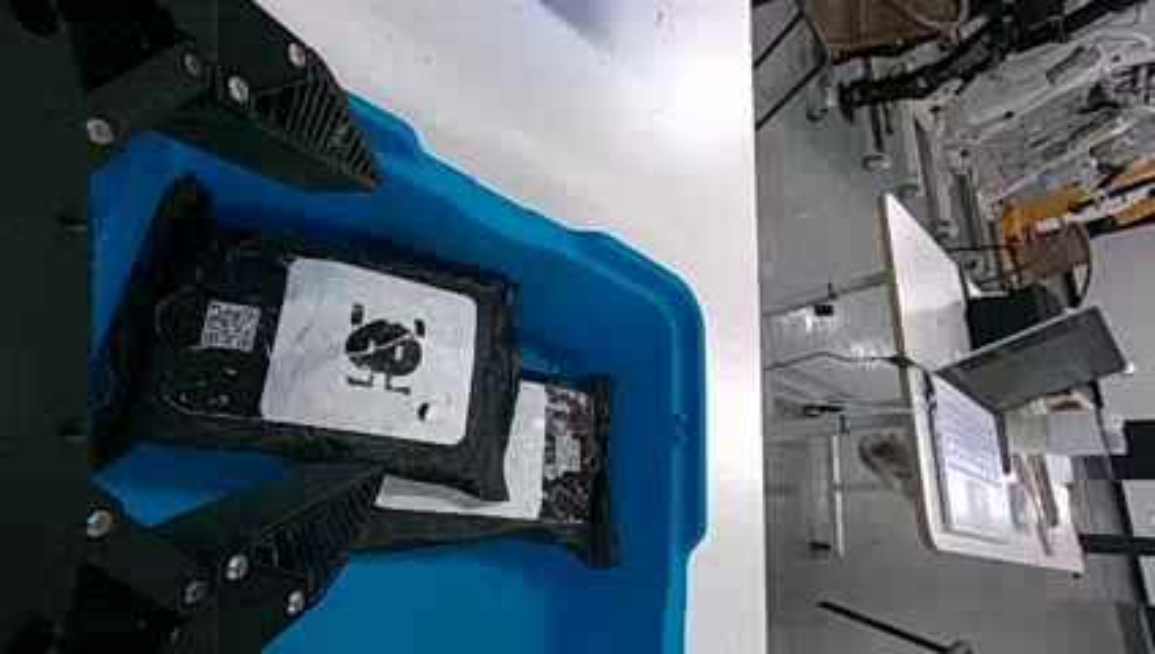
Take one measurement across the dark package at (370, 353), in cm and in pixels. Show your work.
Physical size ≈ 12.3 cm
Endpoints: (151, 316), (516, 379)
Size in pixels = √((516 - 151)² + (379 - 316)²) = 370 px
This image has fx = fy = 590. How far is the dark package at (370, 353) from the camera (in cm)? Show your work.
Depth = focal length × physical size / size in pixels = 590 × 12.3 / 370 = 19.6 cm
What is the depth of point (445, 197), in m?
0.207
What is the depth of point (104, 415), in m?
0.161
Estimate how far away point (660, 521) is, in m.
0.260
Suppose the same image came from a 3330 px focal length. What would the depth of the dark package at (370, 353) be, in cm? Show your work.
Depth = focal length × physical size / size in pixels = 3330 × 12.3 / 370 = 110.7 cm
